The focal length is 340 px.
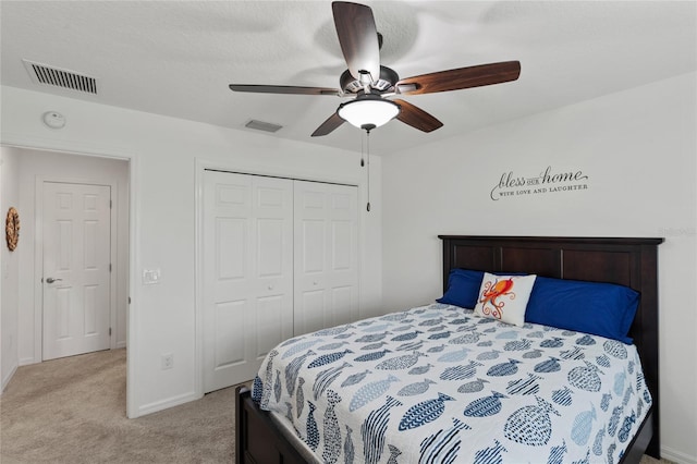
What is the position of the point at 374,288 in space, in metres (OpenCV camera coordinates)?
(0.31, 0.68, 4.16)

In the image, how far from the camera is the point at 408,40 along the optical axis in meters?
1.68

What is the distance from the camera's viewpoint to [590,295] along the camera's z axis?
2252 mm

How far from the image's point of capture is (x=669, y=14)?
153 cm

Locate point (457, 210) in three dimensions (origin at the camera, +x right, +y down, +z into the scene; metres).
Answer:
(1.06, -0.21, 3.35)

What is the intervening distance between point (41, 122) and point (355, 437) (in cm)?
277

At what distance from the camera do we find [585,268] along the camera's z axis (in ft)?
8.14

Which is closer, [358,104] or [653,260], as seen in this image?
[358,104]

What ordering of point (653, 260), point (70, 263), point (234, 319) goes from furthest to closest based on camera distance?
point (70, 263)
point (234, 319)
point (653, 260)

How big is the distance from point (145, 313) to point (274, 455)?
165cm

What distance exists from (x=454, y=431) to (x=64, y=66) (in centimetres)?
269

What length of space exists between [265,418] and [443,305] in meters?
1.77

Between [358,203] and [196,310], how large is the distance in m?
2.06

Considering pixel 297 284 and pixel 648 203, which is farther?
pixel 297 284

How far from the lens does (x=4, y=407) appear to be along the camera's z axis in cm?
270

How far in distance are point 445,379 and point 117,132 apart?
2793 mm

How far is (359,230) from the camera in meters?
4.05

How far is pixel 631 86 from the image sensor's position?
2.25 metres

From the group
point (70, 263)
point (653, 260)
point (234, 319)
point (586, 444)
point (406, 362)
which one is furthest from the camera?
point (70, 263)

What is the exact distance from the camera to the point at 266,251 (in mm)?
3348

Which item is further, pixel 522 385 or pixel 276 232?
pixel 276 232

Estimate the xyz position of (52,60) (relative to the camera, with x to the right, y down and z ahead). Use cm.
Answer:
(-163, -94, 189)

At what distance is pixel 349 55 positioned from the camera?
4.43 ft
